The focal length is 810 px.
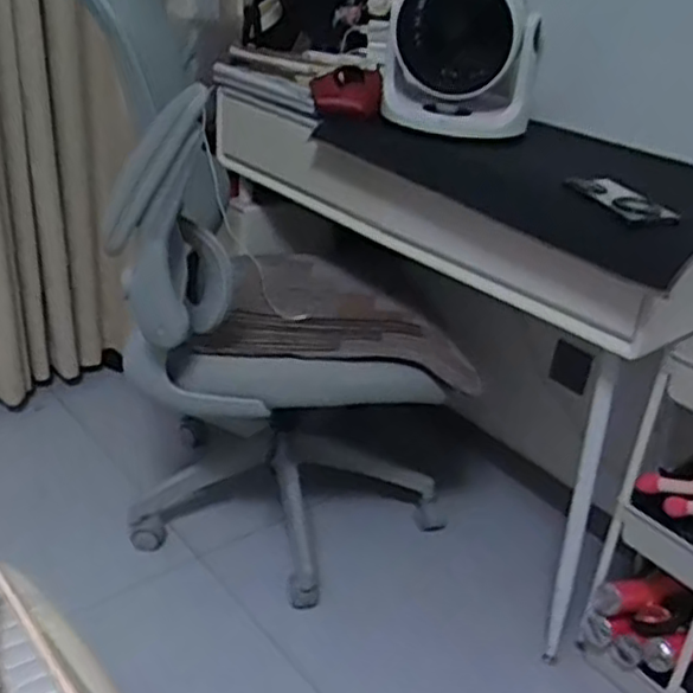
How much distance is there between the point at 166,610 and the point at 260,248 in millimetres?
719

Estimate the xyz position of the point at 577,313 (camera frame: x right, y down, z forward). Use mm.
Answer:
(314, -45, 1091)

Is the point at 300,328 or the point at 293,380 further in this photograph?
the point at 300,328

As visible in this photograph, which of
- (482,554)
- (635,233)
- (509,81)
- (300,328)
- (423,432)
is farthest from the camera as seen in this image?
(423,432)

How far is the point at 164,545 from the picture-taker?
150.6 centimetres

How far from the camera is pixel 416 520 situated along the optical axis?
5.309 feet

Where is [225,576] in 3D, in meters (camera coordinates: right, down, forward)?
(-0.215, 0.409, 1.444)

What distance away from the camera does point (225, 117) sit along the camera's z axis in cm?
154.1

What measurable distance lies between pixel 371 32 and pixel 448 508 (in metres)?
0.949

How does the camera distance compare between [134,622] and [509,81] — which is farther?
[134,622]

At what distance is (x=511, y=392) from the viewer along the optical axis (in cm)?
169.0

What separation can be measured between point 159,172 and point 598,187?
0.575 metres

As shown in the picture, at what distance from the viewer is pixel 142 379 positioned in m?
1.301

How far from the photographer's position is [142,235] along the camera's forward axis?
108.4cm

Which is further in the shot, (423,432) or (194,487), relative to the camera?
(423,432)

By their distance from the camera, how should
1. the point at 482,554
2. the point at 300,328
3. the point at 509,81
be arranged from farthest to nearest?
the point at 482,554, the point at 300,328, the point at 509,81

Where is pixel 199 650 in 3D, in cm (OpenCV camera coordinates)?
(-25.0, 51.9, 138.6)

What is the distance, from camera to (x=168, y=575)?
4.827ft

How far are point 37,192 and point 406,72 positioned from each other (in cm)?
85.4

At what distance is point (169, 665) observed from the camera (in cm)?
139.0

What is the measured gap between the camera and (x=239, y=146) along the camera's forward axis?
5.070 ft

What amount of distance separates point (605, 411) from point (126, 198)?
0.720 metres

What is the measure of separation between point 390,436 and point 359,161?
30.80 inches
